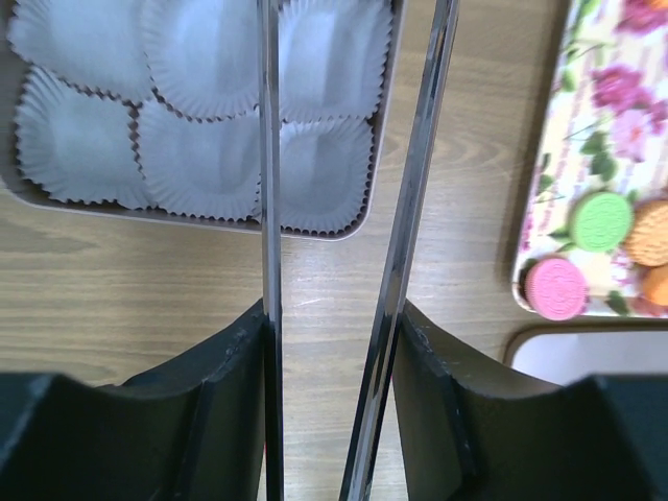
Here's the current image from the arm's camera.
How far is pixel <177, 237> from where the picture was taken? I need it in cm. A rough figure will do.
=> roughly 26 centimetres
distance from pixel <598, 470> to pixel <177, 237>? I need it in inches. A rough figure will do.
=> roughly 10 inches
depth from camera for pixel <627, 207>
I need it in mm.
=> roughly 287 millimetres
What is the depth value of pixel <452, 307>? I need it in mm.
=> roughly 305 millimetres
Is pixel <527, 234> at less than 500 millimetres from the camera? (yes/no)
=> yes
